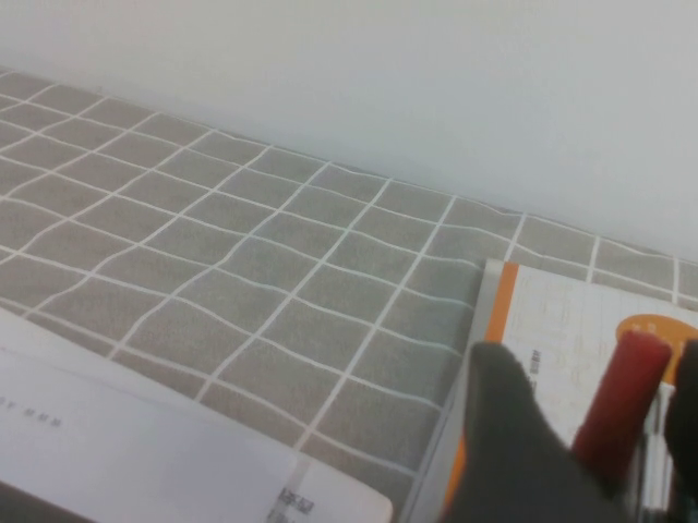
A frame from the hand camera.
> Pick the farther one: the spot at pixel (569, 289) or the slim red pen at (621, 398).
the spot at pixel (569, 289)
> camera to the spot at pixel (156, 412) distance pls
22.9 cm
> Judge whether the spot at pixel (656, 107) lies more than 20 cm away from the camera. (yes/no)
yes
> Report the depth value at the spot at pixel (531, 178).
43.7 cm
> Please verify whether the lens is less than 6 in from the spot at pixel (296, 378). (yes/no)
no
